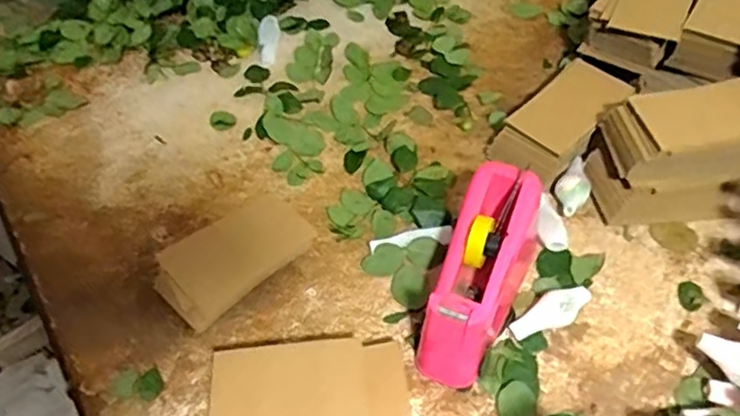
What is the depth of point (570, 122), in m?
0.73
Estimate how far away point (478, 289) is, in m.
0.59
